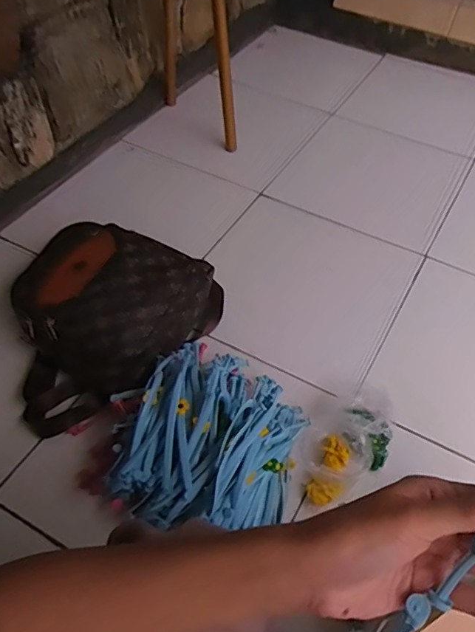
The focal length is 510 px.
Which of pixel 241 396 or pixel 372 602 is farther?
pixel 241 396

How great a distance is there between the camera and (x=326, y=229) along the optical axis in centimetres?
115.3

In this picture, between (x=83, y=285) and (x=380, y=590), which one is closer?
(x=380, y=590)

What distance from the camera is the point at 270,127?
4.149 feet

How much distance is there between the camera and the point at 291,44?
1519 mm

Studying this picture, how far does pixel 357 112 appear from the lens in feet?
4.35

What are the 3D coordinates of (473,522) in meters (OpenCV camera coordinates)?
(0.115, 0.100, 0.235)

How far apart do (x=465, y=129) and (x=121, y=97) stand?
0.84m

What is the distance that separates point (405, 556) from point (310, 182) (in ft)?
3.43

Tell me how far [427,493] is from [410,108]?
1.31 metres

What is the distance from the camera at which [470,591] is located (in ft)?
0.81

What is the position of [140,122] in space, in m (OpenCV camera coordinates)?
(-0.225, -0.457, 1.248)

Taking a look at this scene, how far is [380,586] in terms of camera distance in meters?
0.25

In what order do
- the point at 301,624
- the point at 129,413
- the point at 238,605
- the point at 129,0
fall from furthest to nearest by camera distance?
the point at 129,0, the point at 129,413, the point at 301,624, the point at 238,605

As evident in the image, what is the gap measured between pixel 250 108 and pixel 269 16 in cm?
47.0

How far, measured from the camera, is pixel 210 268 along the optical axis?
33.75 inches

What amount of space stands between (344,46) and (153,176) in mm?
807

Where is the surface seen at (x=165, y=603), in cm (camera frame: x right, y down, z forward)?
(-3.7, 15.2, 27.0)

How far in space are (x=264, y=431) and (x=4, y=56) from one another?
2.590 ft

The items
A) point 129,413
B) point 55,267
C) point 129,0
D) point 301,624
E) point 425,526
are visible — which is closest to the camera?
point 425,526

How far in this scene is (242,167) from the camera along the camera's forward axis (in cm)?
120.8

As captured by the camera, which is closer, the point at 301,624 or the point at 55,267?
the point at 301,624

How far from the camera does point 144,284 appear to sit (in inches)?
31.11
